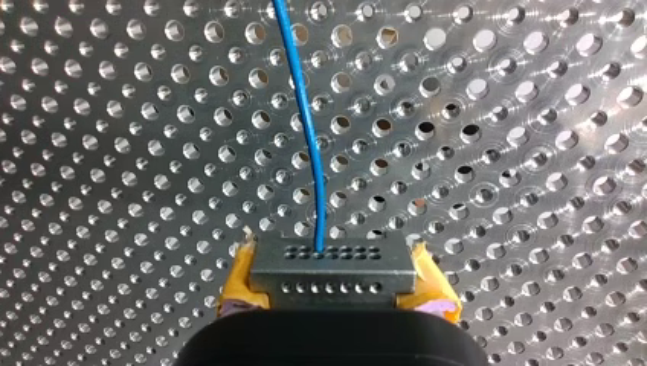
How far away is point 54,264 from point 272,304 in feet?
0.836

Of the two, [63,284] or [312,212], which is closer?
[312,212]

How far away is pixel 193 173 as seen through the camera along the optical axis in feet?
0.821

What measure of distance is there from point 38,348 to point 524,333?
0.344 m

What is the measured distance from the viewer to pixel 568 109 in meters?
0.197

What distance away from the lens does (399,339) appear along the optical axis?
3.10 inches

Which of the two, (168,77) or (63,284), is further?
(63,284)

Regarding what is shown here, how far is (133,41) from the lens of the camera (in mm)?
225

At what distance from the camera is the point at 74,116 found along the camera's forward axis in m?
0.251

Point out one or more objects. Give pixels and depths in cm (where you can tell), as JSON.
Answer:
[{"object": "perforated table", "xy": [115, 153], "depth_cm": 25.5}, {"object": "grey connector", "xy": [333, 264], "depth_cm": 11.5}, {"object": "blue cable", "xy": [305, 130]}]

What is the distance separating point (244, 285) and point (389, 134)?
0.408 feet

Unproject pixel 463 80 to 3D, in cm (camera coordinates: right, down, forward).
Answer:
(6.0, -5.0, 20.1)

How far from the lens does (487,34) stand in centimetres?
19.1

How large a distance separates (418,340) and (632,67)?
0.556 feet

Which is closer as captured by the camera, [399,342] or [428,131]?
[399,342]

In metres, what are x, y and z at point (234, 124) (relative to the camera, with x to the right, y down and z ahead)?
(-0.046, -0.036, 0.233)

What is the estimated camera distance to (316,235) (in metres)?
0.123

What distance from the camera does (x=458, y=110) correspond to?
0.207 m
